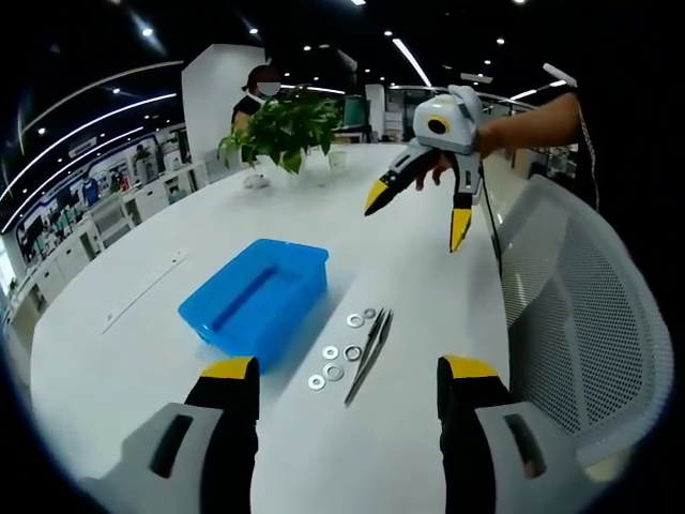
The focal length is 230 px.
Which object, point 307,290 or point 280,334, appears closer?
point 280,334

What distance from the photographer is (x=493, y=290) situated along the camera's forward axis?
0.884 ft

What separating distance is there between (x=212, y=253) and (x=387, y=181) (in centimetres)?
36.4

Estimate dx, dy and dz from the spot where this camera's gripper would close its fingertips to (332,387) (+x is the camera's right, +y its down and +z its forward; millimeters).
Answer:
(-18, 63, 71)

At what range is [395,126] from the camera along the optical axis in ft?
17.329

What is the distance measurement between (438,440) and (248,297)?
0.282 meters

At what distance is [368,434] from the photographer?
0.478ft

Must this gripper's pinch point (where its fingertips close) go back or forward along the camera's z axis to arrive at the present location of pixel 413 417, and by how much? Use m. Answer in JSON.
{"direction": "forward", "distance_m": 0.039}

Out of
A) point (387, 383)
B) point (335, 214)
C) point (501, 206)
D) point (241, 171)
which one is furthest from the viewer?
point (501, 206)

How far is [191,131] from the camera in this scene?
8.648 feet

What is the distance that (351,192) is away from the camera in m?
0.625

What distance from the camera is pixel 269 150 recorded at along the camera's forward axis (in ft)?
1.811

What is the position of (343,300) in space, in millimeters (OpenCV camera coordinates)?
(-6, 54, 282)

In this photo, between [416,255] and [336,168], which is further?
[336,168]

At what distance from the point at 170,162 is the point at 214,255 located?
3.364 m

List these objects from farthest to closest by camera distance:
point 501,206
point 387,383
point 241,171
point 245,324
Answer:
point 501,206 → point 241,171 → point 245,324 → point 387,383

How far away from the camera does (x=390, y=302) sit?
27.4 cm

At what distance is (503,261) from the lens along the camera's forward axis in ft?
1.172

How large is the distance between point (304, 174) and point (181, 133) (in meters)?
4.221

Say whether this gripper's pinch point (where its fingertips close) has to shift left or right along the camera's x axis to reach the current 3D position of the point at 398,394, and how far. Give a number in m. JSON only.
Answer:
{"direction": "right", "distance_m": 0.043}

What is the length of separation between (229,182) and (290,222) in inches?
25.85

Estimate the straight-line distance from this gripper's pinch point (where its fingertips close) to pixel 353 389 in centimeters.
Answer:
9.3

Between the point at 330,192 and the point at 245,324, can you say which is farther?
the point at 330,192

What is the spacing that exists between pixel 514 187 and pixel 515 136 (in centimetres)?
386.3

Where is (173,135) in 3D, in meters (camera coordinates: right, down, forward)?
(-3.364, -2.354, 2.916)

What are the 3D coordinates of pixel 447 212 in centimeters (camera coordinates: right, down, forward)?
(23.4, -10.5, 48.7)

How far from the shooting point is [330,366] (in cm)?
20.4
